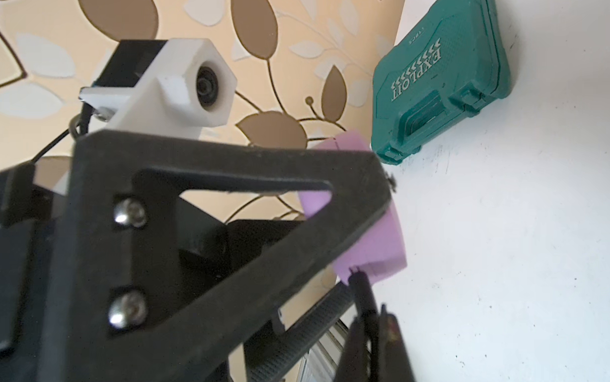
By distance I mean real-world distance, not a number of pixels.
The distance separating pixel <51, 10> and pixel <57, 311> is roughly sixty-three centimetres.
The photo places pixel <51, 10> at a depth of fifty-five centimetres.
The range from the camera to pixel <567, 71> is twenty-nine centimetres.
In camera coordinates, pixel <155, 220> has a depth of ten centimetres.
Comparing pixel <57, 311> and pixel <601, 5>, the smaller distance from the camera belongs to pixel <57, 311>.
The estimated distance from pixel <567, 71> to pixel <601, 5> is seven centimetres.
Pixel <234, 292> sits nine centimetres from the camera.
